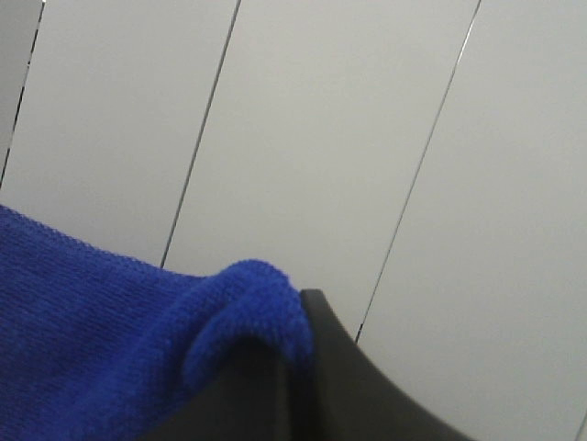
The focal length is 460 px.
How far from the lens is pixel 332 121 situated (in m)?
0.623

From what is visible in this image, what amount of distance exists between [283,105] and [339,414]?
0.590 m

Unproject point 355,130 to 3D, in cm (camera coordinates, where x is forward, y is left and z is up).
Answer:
(62.0, -8.3, 9.9)

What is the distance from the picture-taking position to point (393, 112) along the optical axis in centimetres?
60.9

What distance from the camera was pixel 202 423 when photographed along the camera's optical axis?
0.063 metres

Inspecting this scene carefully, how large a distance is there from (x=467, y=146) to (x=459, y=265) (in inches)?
6.24

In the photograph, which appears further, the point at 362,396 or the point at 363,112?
the point at 363,112

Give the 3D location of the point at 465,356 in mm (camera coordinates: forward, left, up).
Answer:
(630, -234, -206)

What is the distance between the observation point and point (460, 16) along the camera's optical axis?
58.4 centimetres

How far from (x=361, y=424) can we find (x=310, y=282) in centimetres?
59.6

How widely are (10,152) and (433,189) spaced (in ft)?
2.051

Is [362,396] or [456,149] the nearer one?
[362,396]

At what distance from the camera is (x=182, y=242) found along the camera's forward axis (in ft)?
2.229

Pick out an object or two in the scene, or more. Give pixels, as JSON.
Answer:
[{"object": "towel", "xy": [102, 340]}]

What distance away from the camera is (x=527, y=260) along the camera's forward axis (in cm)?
60.3

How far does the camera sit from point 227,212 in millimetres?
662

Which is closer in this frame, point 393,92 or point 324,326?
point 324,326

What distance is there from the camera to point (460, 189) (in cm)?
60.7
